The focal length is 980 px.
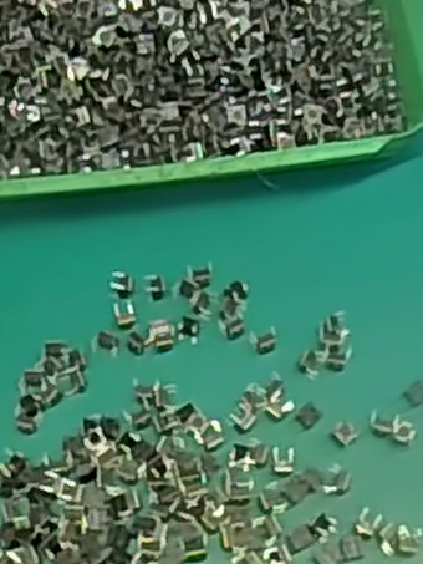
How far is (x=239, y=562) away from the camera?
0.932 ft

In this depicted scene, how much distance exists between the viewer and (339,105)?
35.0 centimetres

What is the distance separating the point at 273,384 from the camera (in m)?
0.310

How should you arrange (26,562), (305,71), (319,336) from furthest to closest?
(305,71)
(319,336)
(26,562)

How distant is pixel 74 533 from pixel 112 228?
10.4cm

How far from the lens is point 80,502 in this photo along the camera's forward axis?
0.951ft

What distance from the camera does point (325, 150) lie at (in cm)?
33.1

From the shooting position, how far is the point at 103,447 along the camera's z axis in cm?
29.8

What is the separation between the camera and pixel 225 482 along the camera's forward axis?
294 mm

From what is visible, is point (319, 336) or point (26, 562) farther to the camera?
point (319, 336)

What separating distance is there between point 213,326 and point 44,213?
71mm

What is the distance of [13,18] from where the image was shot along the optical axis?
358mm

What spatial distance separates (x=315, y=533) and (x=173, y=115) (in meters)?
0.145

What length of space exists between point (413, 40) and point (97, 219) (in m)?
0.130

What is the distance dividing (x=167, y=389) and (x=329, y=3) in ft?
0.525

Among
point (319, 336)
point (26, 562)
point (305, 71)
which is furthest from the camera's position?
point (305, 71)

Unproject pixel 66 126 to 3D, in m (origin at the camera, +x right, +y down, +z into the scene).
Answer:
(-0.050, -0.053, 0.336)

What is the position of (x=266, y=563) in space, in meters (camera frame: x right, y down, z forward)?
(0.016, 0.082, 0.282)

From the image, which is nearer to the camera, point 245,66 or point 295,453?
point 295,453

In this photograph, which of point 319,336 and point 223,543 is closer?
point 223,543

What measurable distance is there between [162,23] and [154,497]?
16.3 centimetres

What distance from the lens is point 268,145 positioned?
0.336m

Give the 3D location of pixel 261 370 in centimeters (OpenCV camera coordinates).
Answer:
(1.6, 2.8, 31.3)
